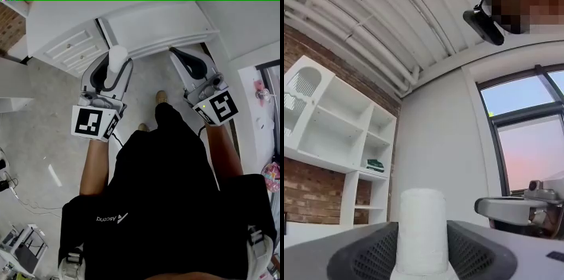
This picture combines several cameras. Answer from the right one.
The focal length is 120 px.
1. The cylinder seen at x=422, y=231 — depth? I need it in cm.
7.8 cm
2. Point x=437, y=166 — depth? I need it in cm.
117.7 cm
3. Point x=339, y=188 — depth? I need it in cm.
88.6 cm
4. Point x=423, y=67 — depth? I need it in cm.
192.4 cm
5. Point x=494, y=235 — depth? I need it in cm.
6.0 cm
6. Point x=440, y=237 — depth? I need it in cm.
7.8 cm
